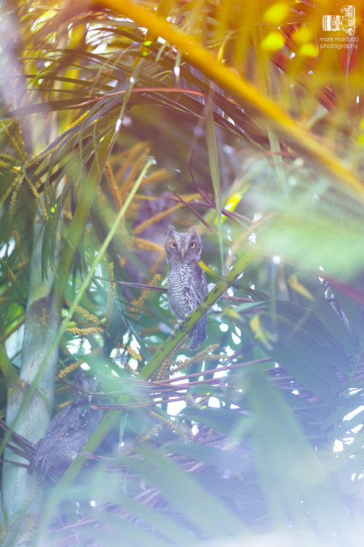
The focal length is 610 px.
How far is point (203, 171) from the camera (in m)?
1.06
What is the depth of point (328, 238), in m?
0.70
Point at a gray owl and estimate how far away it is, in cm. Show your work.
Position in the image: (186, 279)
Opposite edges: (170, 224), (195, 348)
Apparent size = √((195 − 170)² + (348 − 224)²) = 126 px
True size ≈ 20.5 cm
Distance = focal length × true size ÷ apparent size = 610 × 20.5 ÷ 126 = 99.2 cm
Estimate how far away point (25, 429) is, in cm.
95.1
